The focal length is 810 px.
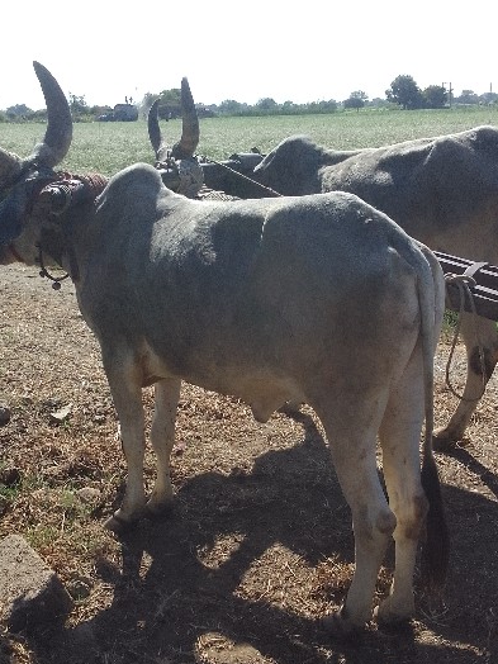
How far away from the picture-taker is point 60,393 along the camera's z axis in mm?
7445

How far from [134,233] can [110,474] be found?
207 cm

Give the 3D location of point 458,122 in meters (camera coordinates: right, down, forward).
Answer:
(13.79, -13.84, 53.95)

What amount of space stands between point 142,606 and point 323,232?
2.47 metres

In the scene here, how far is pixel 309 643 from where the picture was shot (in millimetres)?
4414

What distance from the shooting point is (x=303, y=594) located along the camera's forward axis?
15.9 ft

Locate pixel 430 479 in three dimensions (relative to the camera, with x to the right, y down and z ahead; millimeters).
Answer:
(954, 778, 4268)

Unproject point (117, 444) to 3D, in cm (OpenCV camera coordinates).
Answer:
(-109, 92, 661)

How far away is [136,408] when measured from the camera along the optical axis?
5375mm

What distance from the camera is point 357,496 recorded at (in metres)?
4.13

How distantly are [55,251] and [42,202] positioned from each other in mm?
411

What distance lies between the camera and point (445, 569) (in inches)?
169

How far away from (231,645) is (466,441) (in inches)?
120

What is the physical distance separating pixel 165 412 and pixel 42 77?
247 centimetres

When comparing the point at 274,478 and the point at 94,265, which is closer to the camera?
the point at 94,265

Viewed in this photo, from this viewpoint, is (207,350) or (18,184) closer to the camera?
(207,350)

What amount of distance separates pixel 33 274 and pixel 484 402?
24.5 ft

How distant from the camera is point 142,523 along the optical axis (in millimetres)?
5618

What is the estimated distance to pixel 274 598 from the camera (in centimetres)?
481

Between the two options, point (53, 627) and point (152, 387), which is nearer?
point (53, 627)

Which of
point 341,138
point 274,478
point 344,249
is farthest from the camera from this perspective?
point 341,138

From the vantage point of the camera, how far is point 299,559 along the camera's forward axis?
519 cm

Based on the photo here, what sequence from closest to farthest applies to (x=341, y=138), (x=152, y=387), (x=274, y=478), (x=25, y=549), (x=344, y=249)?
(x=344, y=249), (x=25, y=549), (x=274, y=478), (x=152, y=387), (x=341, y=138)
